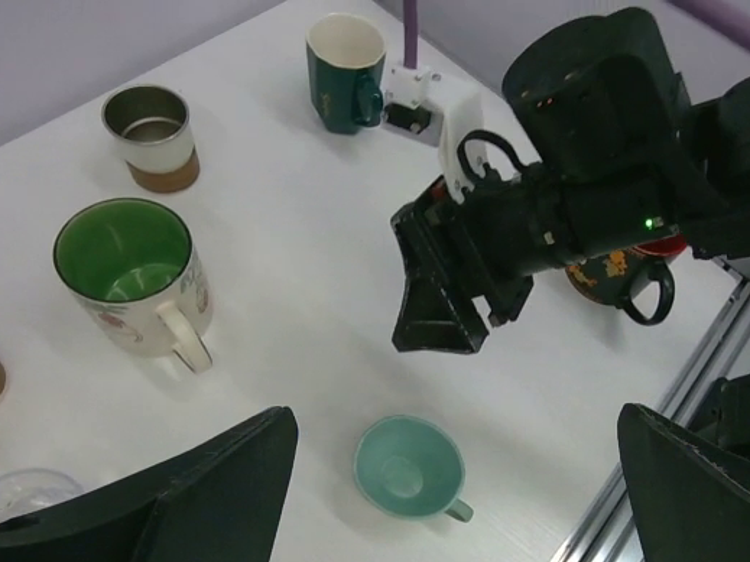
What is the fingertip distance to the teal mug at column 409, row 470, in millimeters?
It's 392 mm.

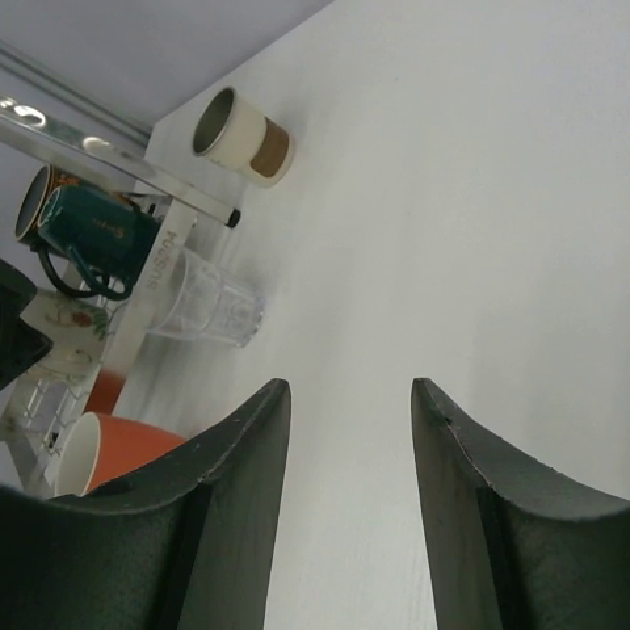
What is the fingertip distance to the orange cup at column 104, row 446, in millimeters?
It's 344 mm.

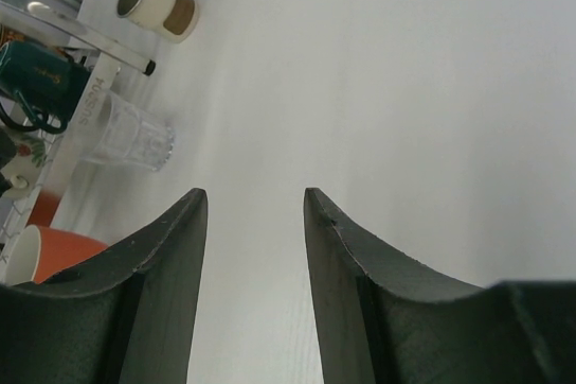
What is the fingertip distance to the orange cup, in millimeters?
It's 349 mm.

